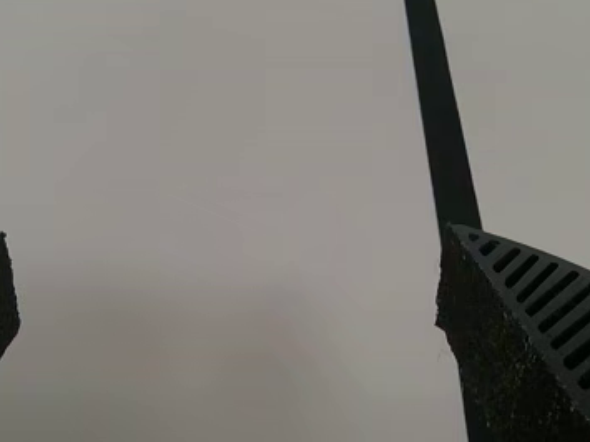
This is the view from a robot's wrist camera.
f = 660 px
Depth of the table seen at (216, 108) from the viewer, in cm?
43.3

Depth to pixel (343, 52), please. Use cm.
47.6

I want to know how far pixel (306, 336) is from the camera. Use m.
0.320

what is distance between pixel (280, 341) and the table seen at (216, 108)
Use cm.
18.1

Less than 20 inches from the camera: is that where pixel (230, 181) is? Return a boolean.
true

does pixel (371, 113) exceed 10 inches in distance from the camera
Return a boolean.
true

